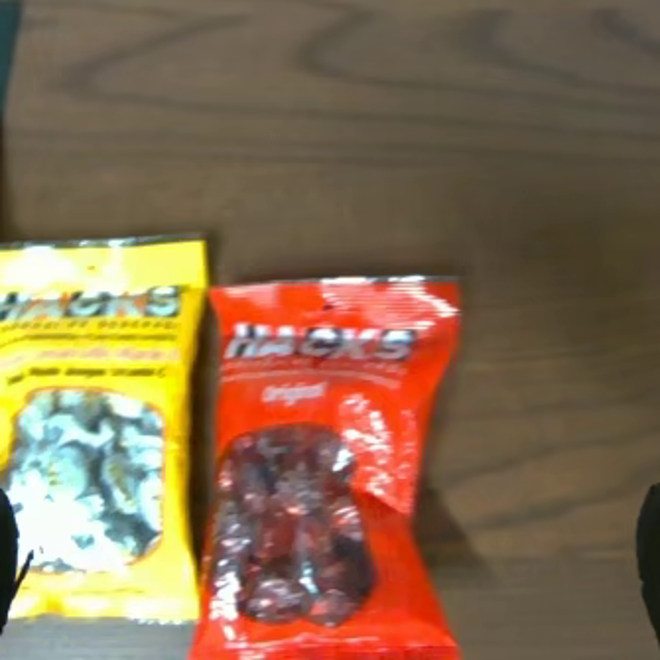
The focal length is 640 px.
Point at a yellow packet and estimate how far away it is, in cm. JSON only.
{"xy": [83, 308], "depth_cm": 29.6}
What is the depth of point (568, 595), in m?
0.28
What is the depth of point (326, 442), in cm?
26.3
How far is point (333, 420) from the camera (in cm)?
26.3
